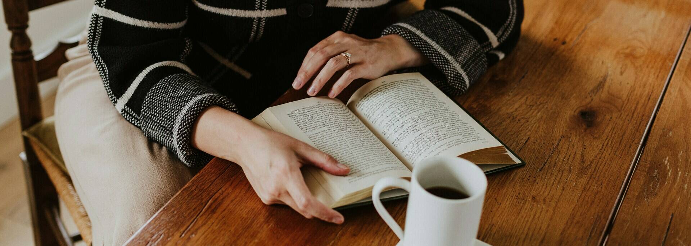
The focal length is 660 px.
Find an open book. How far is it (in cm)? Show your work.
Location: (385, 135)
Opposite edges: (252, 120), (511, 152)
Apparent span = √((511 − 252)² + (152 − 120)²) = 261 px
True span ≈ 26.0 cm
Distance = focal length × true span / apparent span = 660 × 26.0 / 261 = 65.7 cm
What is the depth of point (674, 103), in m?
0.772
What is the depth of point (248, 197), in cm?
61.6
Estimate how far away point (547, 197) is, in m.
0.626
